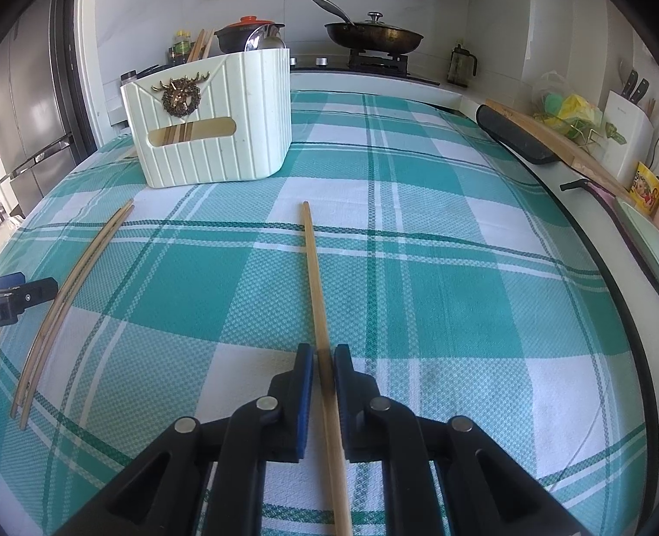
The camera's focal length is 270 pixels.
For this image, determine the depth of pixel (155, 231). 187mm
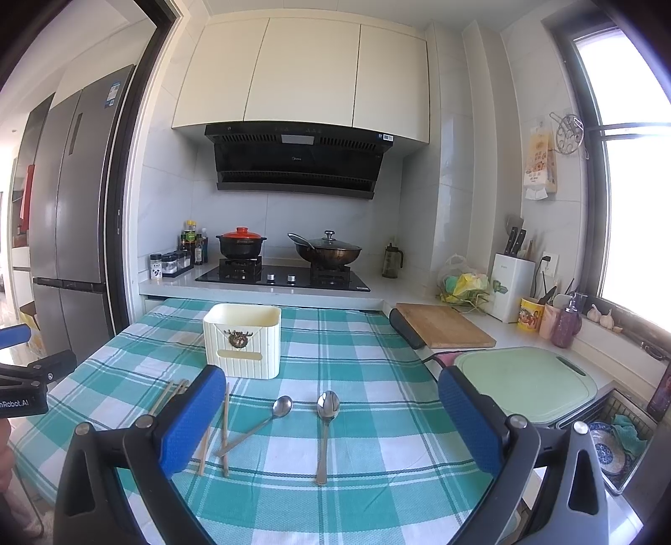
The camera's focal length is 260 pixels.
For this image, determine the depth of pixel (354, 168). 1249mm
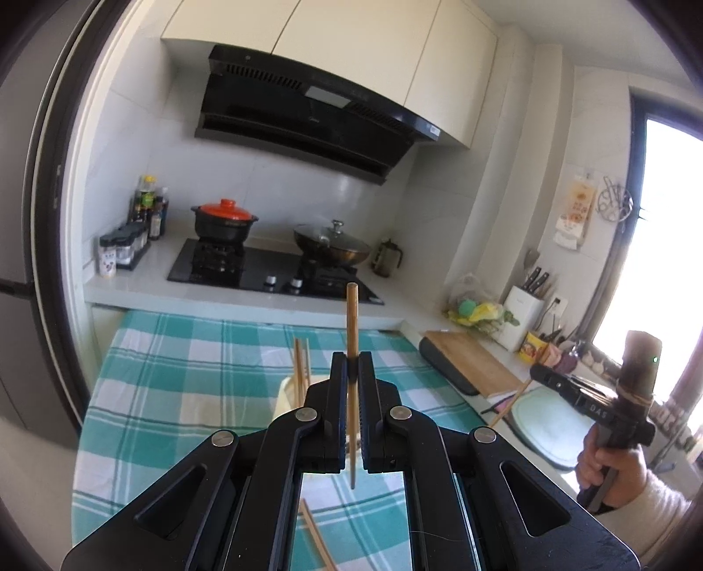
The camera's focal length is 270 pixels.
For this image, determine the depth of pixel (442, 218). 1130mm
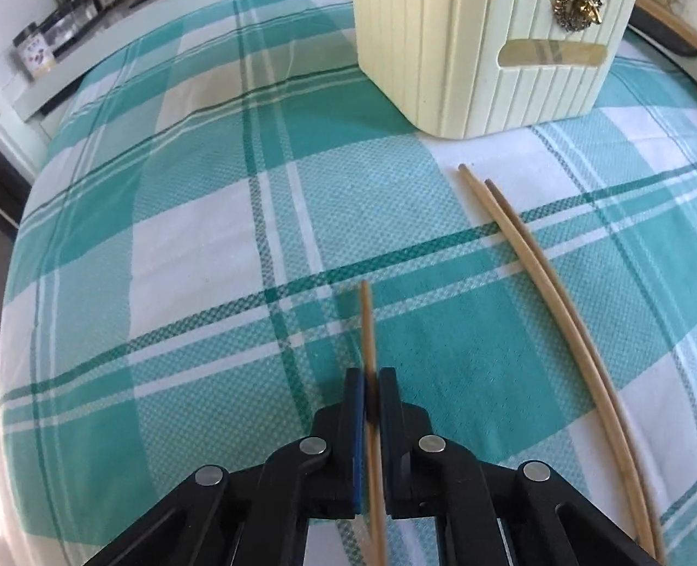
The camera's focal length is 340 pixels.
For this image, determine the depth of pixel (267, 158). 182mm
